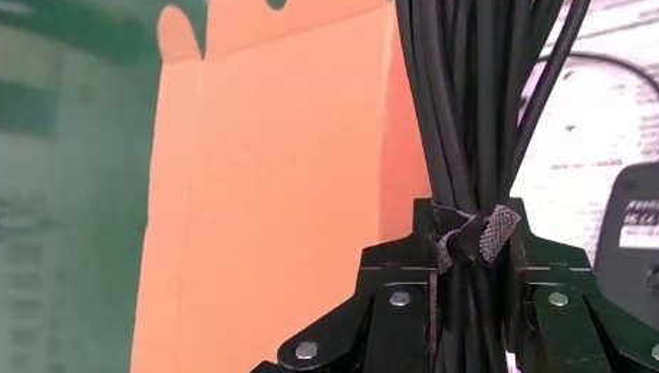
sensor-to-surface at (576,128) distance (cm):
27.0
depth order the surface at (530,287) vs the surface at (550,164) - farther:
surface at (550,164)
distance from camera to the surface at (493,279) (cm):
14.5
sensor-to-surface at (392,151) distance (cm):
31.0
